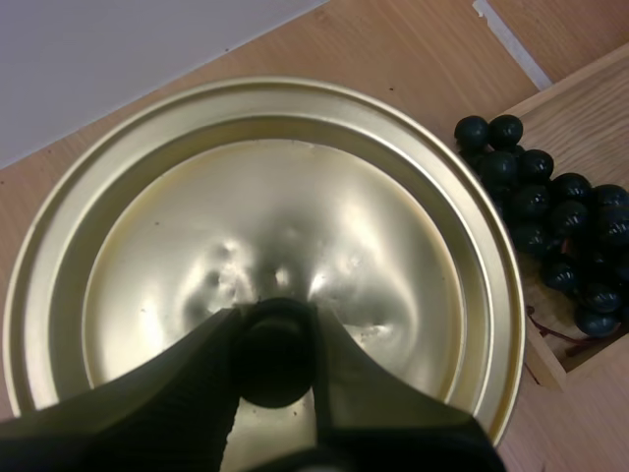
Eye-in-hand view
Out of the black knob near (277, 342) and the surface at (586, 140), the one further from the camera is the surface at (586, 140).
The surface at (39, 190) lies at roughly 0.260 m from the camera.
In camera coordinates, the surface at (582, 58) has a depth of 0.284 m.
